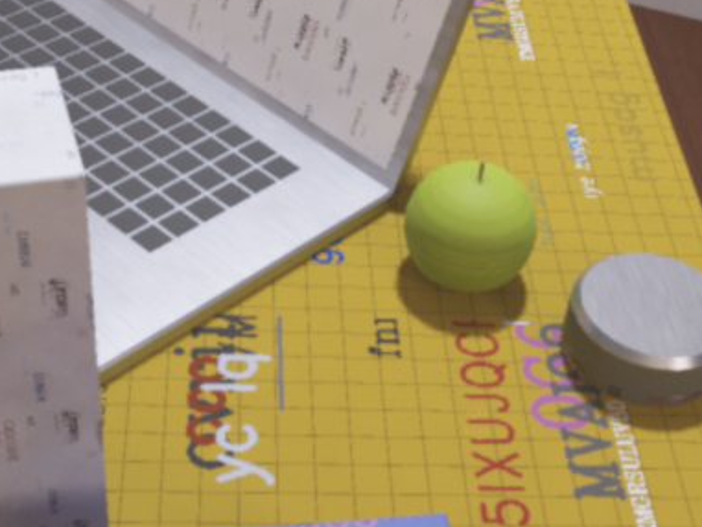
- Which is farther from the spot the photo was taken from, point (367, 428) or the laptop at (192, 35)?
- the laptop at (192, 35)
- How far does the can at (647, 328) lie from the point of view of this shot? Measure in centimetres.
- 66 centimetres
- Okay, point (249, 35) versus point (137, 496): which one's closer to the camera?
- point (137, 496)
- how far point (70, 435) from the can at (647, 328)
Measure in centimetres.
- 30 centimetres
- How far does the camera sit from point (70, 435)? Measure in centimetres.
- 51 centimetres
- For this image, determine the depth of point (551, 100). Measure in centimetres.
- 87 centimetres
